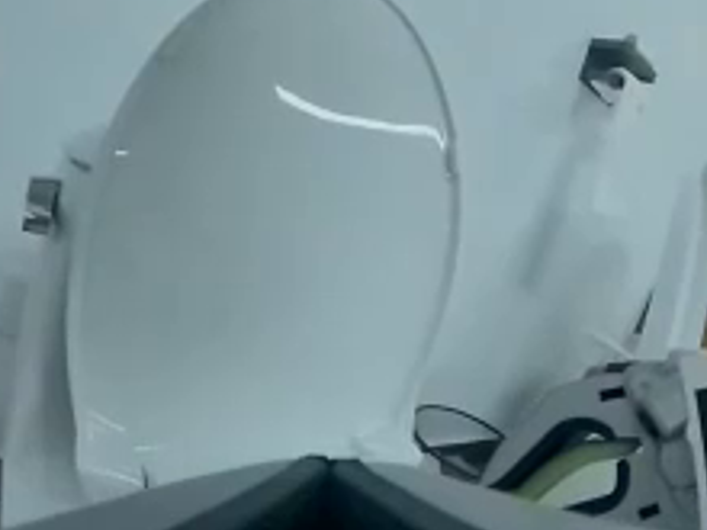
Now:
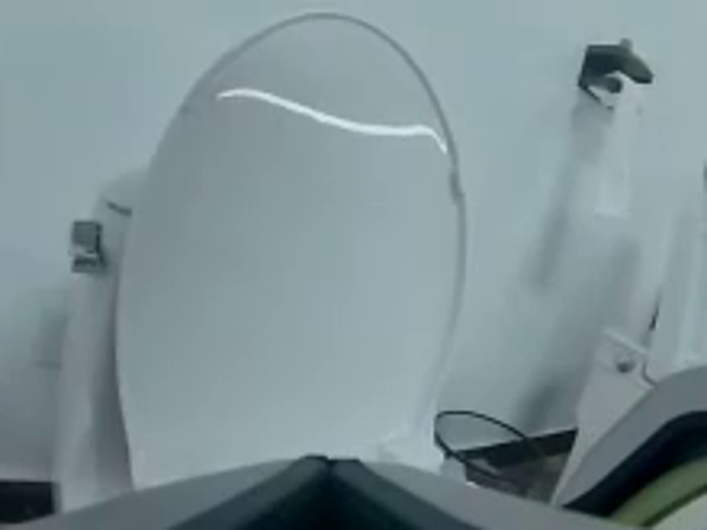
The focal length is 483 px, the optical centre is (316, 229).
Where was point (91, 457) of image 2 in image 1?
[38, 433]
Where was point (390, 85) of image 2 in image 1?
[387, 51]
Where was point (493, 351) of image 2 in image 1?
[475, 346]
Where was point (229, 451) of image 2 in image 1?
[190, 438]
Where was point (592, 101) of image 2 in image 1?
[593, 95]
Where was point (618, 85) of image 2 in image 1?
[621, 81]
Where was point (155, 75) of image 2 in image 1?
[138, 33]
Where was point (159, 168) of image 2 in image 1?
[125, 121]
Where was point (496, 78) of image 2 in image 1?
[496, 64]
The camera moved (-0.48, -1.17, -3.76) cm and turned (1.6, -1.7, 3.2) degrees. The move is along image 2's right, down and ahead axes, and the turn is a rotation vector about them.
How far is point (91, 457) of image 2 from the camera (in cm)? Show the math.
In image 1: (38, 433)
Lens distortion: too large to triangulate
Depth by eye ≈ 34.3 cm
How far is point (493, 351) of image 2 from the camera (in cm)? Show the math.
In image 1: (475, 346)
Lens distortion: too large to triangulate
Depth by eye ≈ 108.5 cm
